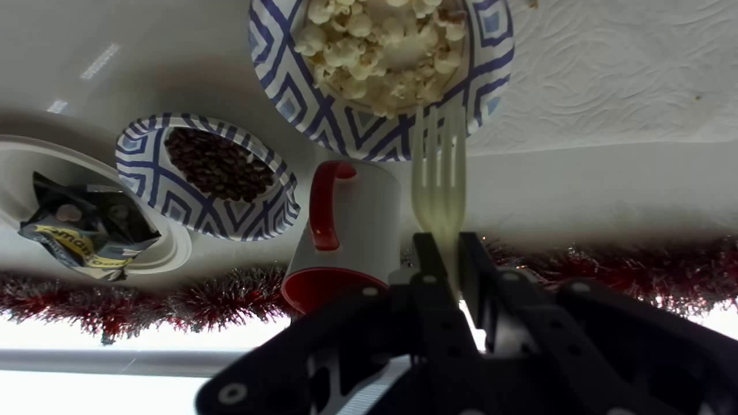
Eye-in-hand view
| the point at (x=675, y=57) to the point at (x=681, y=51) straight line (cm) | 0.5 |
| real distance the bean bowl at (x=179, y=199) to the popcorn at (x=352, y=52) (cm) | 23.0 |
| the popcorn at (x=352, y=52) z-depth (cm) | 25.3 |
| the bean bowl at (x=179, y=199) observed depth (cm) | 38.9 |
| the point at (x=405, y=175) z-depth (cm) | 35.8 |
